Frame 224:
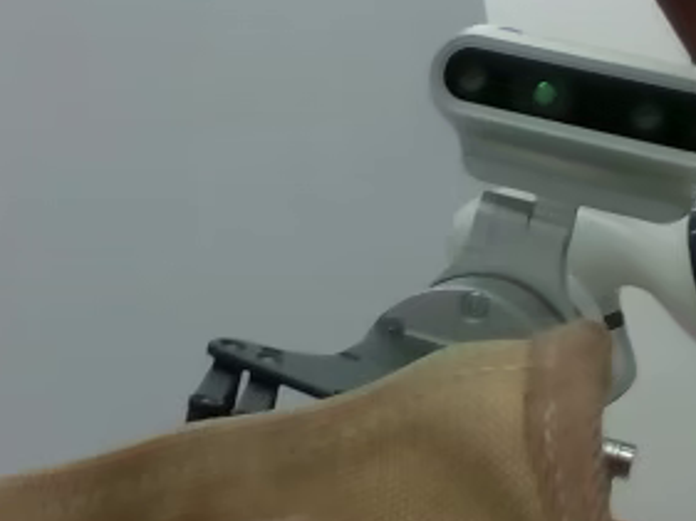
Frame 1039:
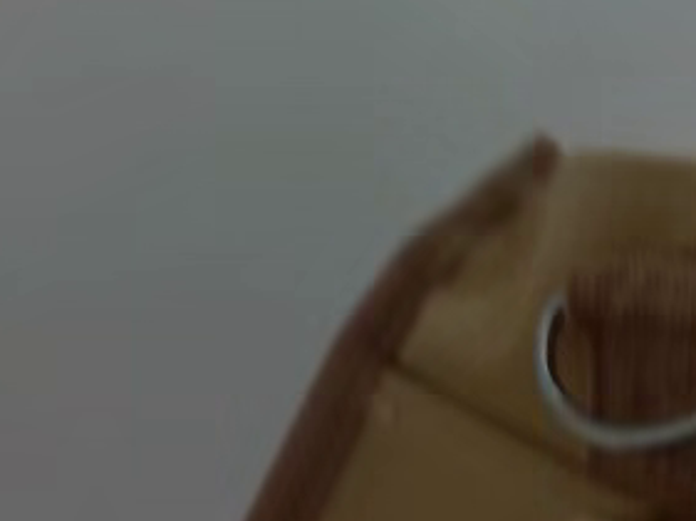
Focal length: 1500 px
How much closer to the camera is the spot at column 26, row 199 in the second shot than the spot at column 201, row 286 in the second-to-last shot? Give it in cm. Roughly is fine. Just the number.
27

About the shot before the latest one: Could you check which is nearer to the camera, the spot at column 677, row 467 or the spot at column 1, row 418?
spot at column 1, row 418

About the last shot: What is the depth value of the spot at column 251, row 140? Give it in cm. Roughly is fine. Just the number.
57

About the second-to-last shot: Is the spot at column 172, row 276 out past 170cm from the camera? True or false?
False

